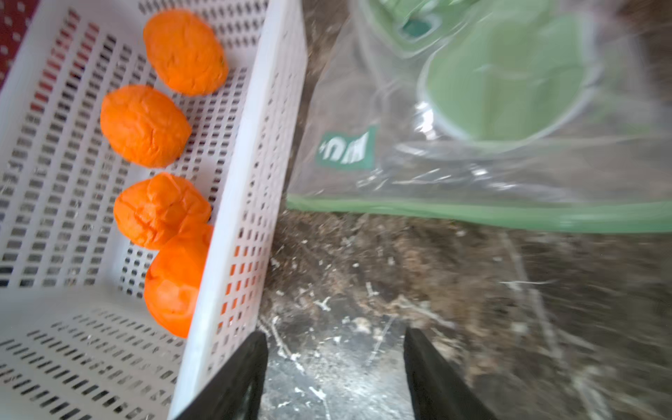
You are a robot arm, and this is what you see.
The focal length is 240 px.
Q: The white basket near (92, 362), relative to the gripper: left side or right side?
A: left
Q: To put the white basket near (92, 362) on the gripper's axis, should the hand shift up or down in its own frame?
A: down
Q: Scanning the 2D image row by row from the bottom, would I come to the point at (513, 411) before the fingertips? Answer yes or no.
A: yes
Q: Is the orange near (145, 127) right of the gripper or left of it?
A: left
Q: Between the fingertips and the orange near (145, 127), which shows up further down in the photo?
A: the fingertips
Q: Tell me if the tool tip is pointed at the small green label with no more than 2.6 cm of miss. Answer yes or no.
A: no
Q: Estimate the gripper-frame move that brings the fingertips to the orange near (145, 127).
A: 18.1 cm left / 5.3 cm up / 16.6 cm forward
